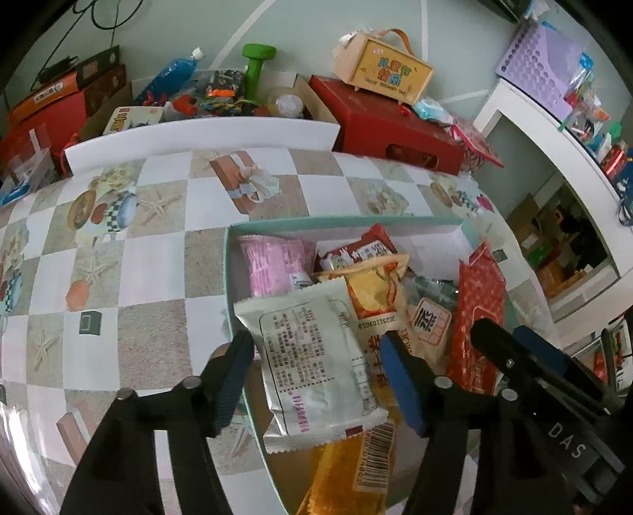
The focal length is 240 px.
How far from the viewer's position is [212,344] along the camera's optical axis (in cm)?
15.6

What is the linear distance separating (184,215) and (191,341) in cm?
11.7

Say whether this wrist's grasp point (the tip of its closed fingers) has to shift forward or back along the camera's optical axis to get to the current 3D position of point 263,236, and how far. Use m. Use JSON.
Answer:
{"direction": "forward", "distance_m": 0.055}

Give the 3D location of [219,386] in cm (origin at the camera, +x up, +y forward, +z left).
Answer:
(-3.9, 7.3, 3.3)

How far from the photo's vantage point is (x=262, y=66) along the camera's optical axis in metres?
0.396

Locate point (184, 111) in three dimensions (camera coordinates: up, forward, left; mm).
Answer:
(280, 310, 228)

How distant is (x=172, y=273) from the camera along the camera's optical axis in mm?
171

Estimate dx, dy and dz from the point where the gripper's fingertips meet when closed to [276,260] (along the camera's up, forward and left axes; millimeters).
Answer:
(43, 29, 25)

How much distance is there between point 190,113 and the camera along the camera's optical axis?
308 mm

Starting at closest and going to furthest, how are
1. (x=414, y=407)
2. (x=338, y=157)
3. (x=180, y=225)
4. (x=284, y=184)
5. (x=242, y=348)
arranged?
(x=414, y=407) < (x=242, y=348) < (x=180, y=225) < (x=284, y=184) < (x=338, y=157)

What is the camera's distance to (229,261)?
0.533 feet

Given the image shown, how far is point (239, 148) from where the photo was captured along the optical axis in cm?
26.2

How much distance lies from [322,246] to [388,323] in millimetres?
106

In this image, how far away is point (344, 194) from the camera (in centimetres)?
26.5

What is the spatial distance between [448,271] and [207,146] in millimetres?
329

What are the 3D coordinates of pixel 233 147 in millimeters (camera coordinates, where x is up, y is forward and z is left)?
(157, 266, 103)

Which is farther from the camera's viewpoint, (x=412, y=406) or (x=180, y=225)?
(x=180, y=225)

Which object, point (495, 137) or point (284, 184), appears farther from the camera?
point (495, 137)

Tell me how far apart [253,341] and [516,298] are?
0.341 m

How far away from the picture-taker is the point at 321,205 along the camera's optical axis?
0.811ft

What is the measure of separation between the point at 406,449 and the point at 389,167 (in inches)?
13.54

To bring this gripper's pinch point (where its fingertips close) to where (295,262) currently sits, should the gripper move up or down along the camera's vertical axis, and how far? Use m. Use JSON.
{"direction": "up", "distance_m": 0.041}

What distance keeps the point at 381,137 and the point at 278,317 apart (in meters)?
0.394

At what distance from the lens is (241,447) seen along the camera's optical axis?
12.4 cm

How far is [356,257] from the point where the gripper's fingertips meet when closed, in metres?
0.085

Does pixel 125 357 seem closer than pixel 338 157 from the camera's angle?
Yes

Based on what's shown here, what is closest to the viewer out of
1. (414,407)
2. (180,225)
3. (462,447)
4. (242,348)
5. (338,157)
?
(462,447)
